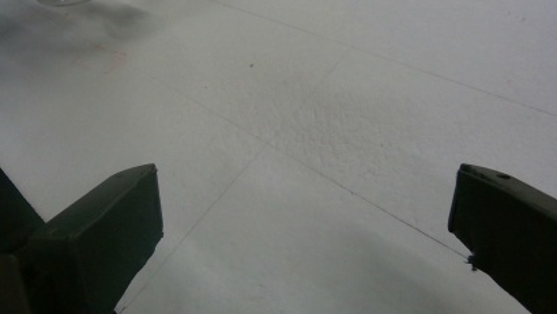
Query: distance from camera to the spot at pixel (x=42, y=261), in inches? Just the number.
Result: 2.1
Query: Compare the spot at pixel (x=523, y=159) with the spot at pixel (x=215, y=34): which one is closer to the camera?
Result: spot at pixel (x=523, y=159)
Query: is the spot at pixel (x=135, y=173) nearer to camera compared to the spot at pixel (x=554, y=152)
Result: yes
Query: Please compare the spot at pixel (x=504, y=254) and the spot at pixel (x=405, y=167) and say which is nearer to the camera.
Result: spot at pixel (x=504, y=254)
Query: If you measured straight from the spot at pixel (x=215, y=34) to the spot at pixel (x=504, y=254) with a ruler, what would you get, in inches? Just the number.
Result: 8.8
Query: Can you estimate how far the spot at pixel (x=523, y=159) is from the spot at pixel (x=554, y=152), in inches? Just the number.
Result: 0.6
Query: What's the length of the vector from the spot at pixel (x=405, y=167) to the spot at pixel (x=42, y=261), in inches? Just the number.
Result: 5.7
